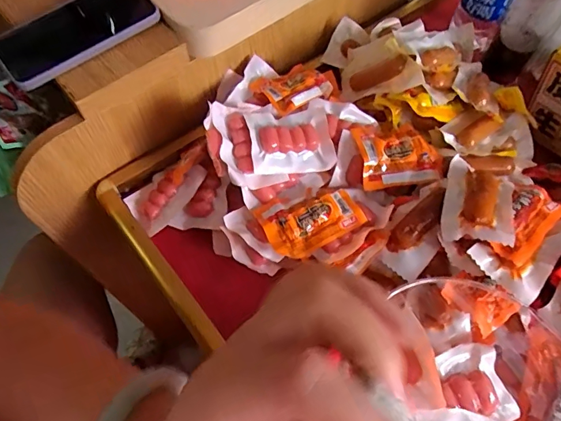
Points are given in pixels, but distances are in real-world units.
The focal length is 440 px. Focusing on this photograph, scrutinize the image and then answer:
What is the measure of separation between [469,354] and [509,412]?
0.051m

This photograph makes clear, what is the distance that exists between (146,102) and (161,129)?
2.03 inches

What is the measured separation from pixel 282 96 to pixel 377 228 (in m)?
0.178

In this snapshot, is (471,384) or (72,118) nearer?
(471,384)

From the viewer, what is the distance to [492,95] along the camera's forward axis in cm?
49.8

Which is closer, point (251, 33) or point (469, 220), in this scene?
point (469, 220)

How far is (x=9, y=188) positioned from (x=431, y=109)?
0.450 meters

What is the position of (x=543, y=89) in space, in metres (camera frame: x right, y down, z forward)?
(0.306, -0.140, 0.505)

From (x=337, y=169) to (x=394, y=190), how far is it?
6.8 centimetres

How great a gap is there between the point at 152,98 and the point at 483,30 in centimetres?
44.8

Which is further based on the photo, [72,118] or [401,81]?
[401,81]

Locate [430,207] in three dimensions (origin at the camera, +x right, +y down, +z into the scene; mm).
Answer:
(143, -2, 414)

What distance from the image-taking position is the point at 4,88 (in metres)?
0.462

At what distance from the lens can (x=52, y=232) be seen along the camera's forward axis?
0.484 meters

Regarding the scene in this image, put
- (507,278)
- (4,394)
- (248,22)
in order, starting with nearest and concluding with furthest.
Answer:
(4,394) < (507,278) < (248,22)

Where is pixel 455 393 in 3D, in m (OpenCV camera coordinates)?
(0.131, 0.136, 0.324)

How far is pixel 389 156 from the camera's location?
445 millimetres

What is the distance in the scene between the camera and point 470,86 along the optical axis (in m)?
0.498

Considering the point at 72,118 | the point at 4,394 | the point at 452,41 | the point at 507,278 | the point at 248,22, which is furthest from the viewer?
the point at 452,41

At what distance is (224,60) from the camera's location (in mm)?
487

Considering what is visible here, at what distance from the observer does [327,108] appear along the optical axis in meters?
0.474

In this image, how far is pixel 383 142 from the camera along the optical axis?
1.464ft

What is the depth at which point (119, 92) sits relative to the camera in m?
0.417
